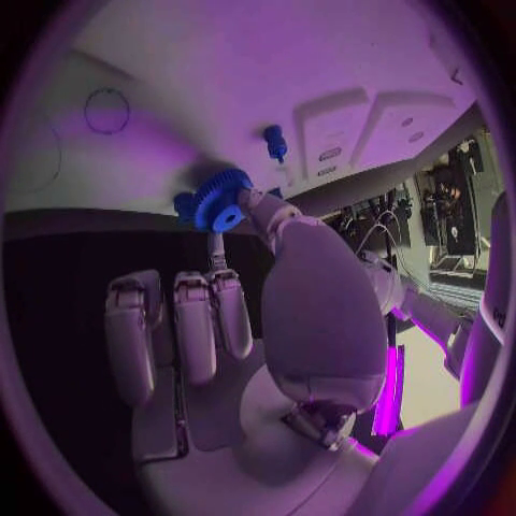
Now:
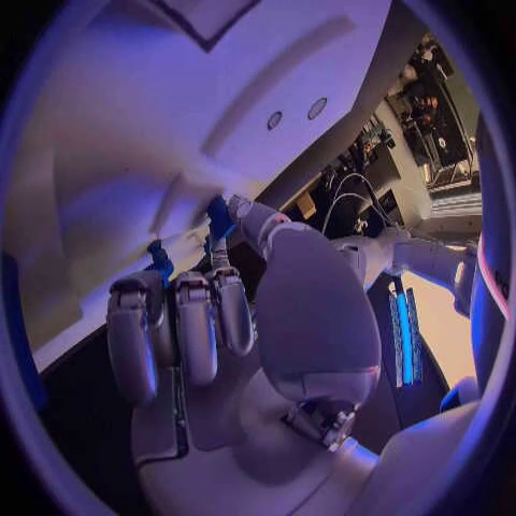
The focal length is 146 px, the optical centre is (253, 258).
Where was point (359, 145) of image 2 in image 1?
[390, 198]
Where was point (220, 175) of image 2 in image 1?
[359, 127]
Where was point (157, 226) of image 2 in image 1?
[309, 112]
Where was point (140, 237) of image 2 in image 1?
[295, 102]
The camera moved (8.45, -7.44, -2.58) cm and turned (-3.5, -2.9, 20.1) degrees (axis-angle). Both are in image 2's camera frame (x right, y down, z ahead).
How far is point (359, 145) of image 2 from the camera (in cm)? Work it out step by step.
In image 1: (390, 198)
Lens distortion: too large to triangulate
Estimated depth ≈ 43.7 cm
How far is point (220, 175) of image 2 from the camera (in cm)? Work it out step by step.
In image 1: (359, 127)
Lens distortion: too large to triangulate
Estimated depth ≈ 10.4 cm
